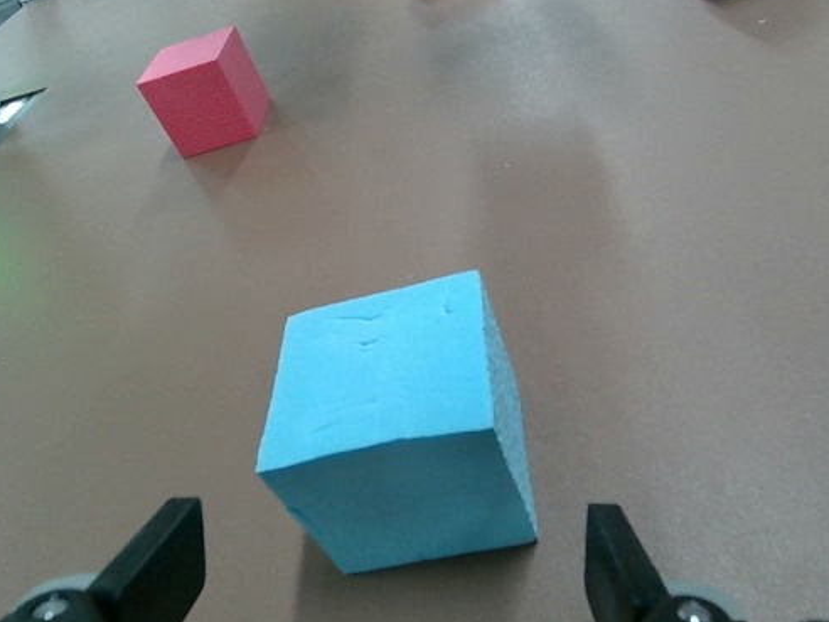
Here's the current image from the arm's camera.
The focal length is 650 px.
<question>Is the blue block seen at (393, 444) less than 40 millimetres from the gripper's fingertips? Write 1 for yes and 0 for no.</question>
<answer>1</answer>
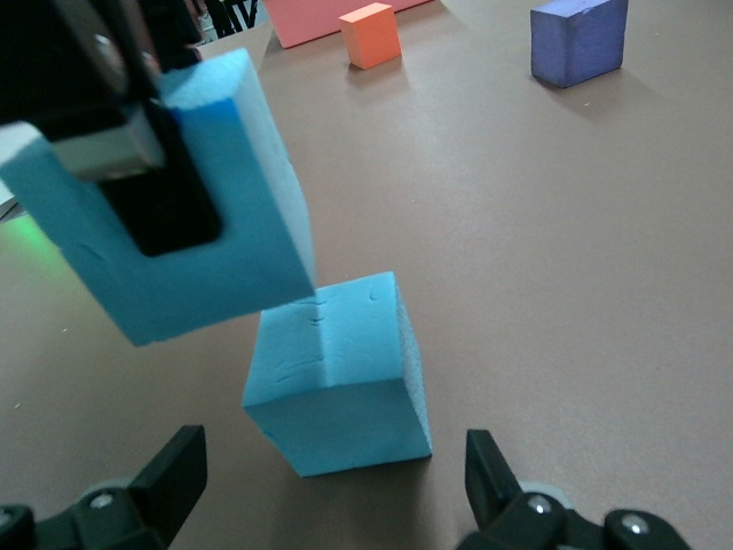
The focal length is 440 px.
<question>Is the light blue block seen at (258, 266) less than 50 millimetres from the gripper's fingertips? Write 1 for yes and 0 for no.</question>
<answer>0</answer>
